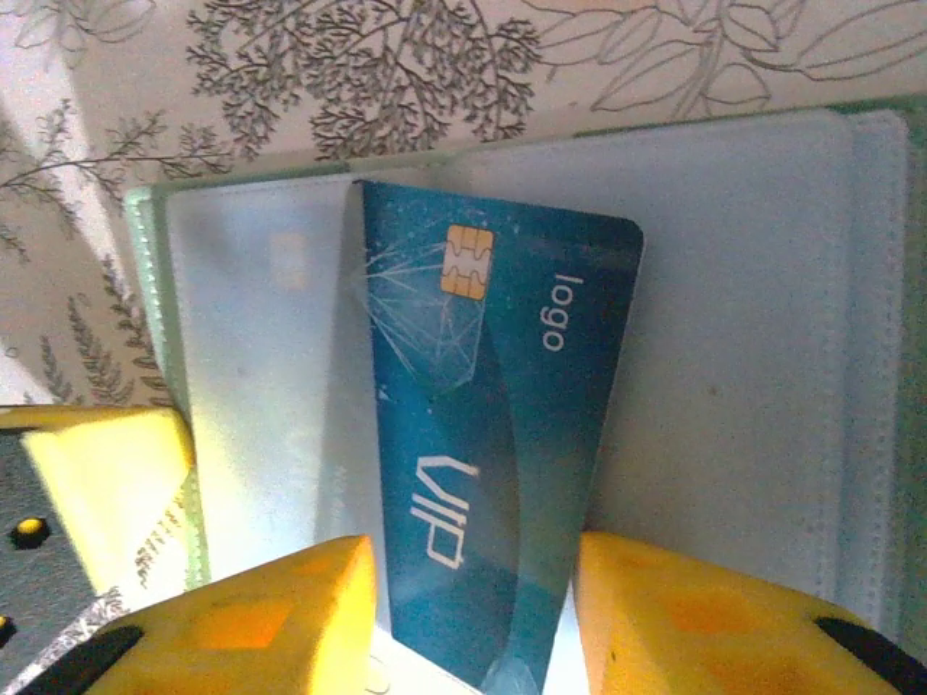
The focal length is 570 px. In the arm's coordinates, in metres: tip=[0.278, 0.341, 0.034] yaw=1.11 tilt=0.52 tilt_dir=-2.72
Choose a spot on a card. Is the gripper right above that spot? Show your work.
Card: at (493, 435)
Spot straight below the gripper: (490, 544)
Error right in the picture: about 0.001 m
Error up in the picture: about 0.021 m
Picture right, in the arm's axes = (cos(yaw), sin(yaw)) = (cos(1.11), sin(1.11)) = (0.445, 0.896)
Picture up, in the arm's axes = (-sin(yaw), cos(yaw)) = (-0.896, 0.445)
Move = error right * picture right + error up * picture up = 0.001 * (0.445, 0.896) + 0.021 * (-0.896, 0.445) = (-0.018, 0.010) m
Goal = tip + move = (0.278, 0.341) + (-0.018, 0.010) = (0.260, 0.351) m
Length of the move = sqrt((-0.018)^2 + 0.010^2) = 0.021 m
Lined up (within 0.02 m)? 0.021 >= 0.02, so no
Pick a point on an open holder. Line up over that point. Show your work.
Open holder: at (753, 362)
Spot straight below the gripper: (490, 544)
Error right in the picture: about 0.040 m
Error up in the picture: about 0.033 m
Picture right, in the arm's axes = (cos(yaw), sin(yaw)) = (cos(1.11), sin(1.11)) = (0.445, 0.896)
Picture up, in the arm's axes = (-sin(yaw), cos(yaw)) = (-0.896, 0.445)
Move = error right * picture right + error up * picture up = 0.040 * (0.445, 0.896) + 0.033 * (-0.896, 0.445) = (-0.012, 0.051) m
Goal = tip + move = (0.278, 0.341) + (-0.012, 0.051) = (0.266, 0.392) m
Length of the move = sqrt((-0.012)^2 + 0.051^2) = 0.052 m
Lined up already (within 0.02 m)? 0.052 >= 0.02, so no
